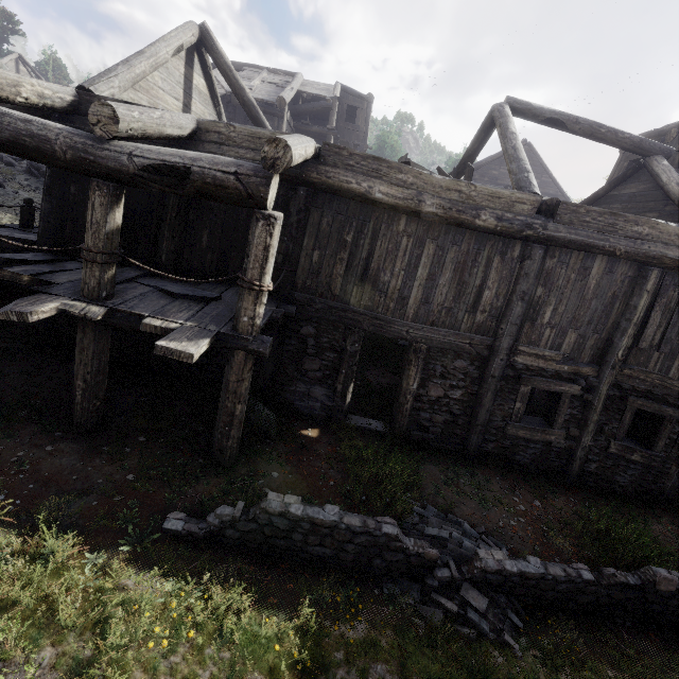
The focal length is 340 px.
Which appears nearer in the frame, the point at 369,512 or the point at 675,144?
the point at 369,512

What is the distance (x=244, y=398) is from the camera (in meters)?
5.46

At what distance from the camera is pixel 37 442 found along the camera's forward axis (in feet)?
17.0

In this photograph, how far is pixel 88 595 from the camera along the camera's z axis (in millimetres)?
3529

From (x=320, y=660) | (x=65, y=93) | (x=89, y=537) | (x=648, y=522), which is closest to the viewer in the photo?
(x=320, y=660)

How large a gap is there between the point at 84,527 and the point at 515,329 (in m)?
7.81

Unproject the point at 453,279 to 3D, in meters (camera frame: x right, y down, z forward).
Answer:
(2.34, -1.23, 6.97)

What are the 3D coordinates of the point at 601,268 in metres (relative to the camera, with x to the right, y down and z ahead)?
(5.24, -1.41, 6.81)

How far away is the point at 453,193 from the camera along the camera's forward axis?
257 inches

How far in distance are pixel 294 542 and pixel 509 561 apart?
2.93 metres

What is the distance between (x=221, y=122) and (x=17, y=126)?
10.00 feet

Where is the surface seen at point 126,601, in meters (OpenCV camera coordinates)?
(-2.24, 2.75, 3.58)

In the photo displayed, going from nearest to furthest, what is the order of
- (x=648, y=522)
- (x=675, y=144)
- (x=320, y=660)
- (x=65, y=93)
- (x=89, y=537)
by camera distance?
1. (x=320, y=660)
2. (x=89, y=537)
3. (x=65, y=93)
4. (x=648, y=522)
5. (x=675, y=144)

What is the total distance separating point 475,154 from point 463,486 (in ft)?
35.1

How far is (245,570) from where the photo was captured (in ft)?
14.0

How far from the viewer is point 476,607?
4.43m

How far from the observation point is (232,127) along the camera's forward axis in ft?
20.8

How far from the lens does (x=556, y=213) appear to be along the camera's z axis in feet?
21.6

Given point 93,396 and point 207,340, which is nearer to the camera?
point 207,340

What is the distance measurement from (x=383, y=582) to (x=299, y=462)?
8.01ft

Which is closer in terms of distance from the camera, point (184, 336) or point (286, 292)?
point (184, 336)

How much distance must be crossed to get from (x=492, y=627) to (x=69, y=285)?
304 inches

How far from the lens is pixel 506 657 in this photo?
161 inches
